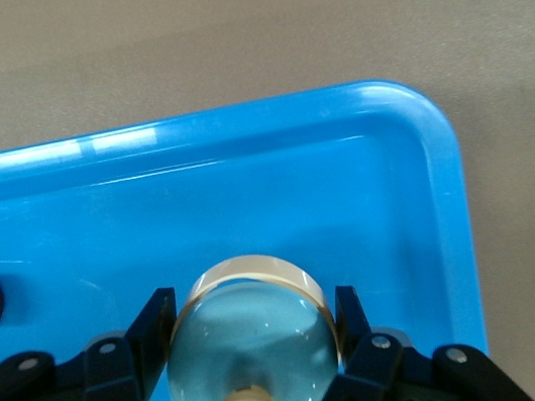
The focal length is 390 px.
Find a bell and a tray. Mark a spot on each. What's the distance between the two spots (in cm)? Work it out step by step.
Bell: at (255, 330), depth ≈ 12.0 cm
Tray: at (257, 133), depth ≈ 16.6 cm
Difference in the image plane ≈ 6.4 cm
Depth difference = 16.6 - 12.0 = 4.6 cm
Straight-line distance = sqrt(difference in the image plane^2 + depth difference^2) = sqrt(6.4^2 + 4.6^2) = 7.9 cm
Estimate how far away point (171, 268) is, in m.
0.206
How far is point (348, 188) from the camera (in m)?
0.194
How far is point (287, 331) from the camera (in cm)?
12.1
